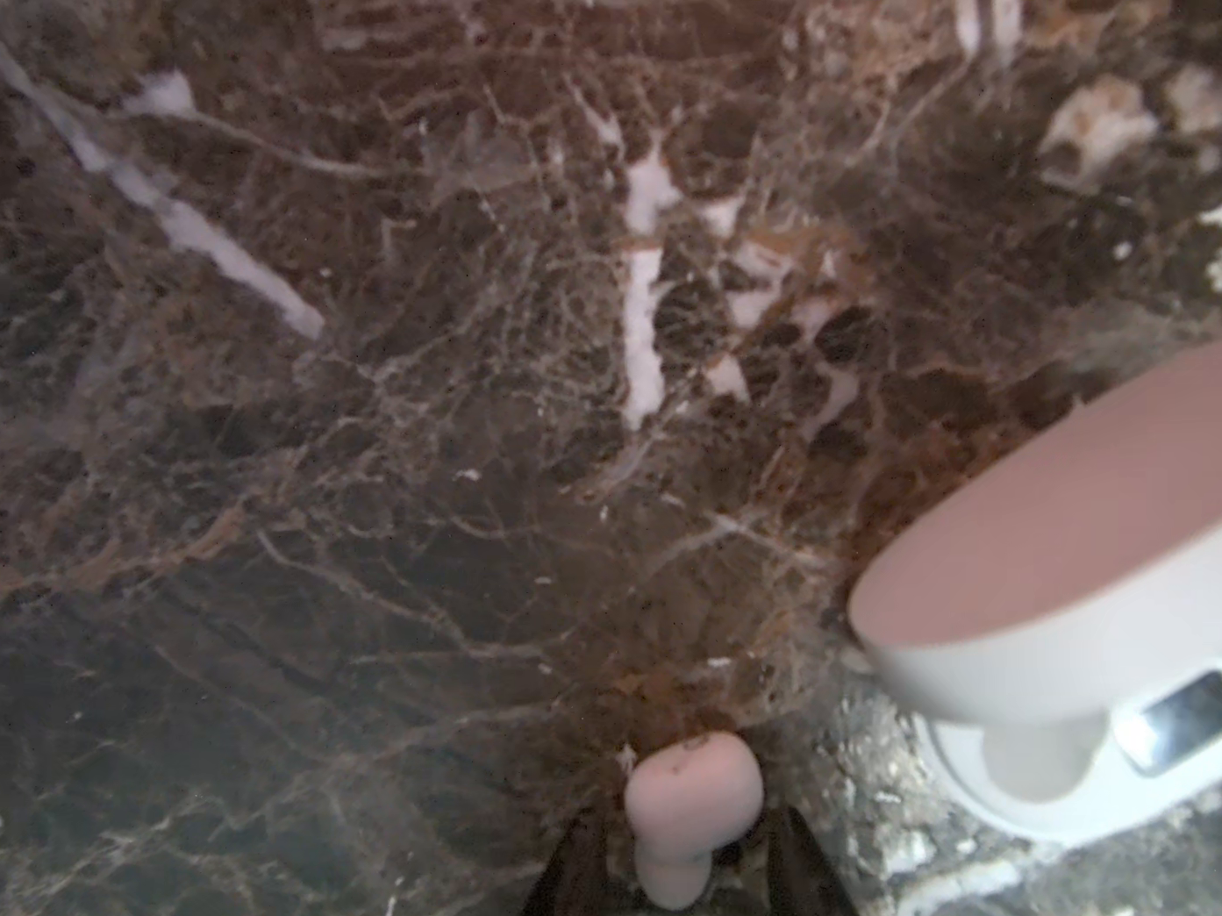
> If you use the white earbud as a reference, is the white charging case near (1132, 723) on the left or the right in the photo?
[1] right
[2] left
[1] right
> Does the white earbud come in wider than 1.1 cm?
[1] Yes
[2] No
[1] Yes
